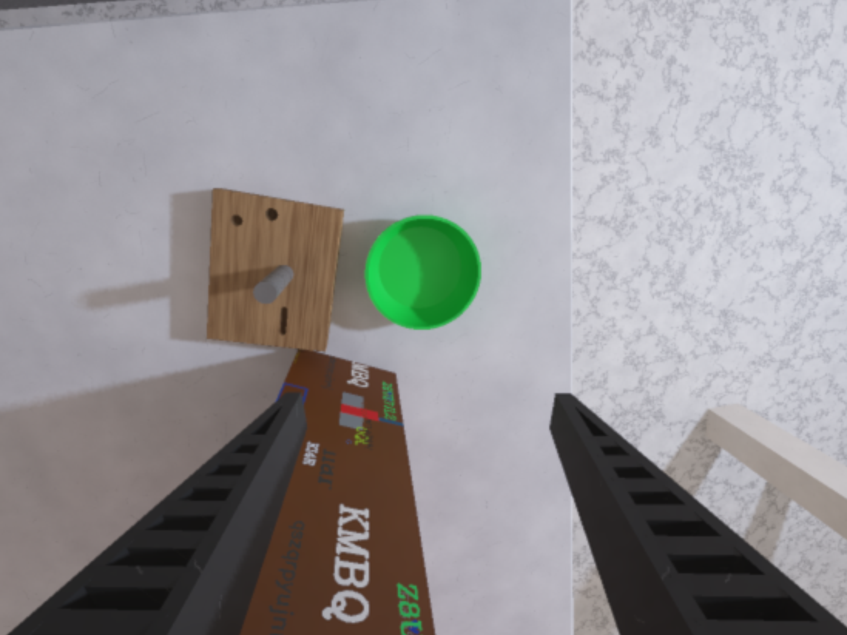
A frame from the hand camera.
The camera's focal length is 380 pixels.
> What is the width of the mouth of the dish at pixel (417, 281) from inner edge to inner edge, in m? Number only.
0.072
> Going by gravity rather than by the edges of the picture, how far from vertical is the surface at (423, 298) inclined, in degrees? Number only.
89
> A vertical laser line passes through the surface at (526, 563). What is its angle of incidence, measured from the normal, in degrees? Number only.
0
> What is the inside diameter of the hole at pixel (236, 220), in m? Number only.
0.007
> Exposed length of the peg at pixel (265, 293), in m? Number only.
0.047
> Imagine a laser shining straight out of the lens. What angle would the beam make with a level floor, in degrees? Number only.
69
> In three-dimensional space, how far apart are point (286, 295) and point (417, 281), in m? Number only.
0.089
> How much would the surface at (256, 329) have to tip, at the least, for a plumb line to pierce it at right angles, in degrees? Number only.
0
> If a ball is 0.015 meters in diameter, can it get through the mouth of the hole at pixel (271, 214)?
nope
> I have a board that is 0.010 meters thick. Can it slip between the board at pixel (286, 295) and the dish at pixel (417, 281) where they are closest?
yep
